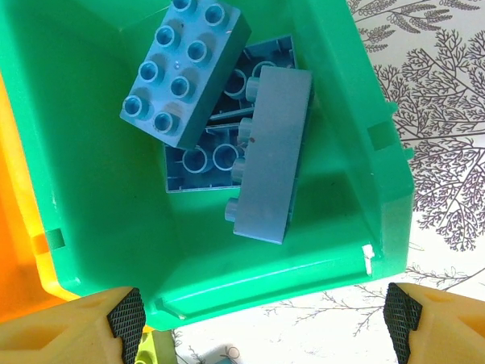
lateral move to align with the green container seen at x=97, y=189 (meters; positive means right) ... -0.07
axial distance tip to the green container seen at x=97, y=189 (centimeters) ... 5
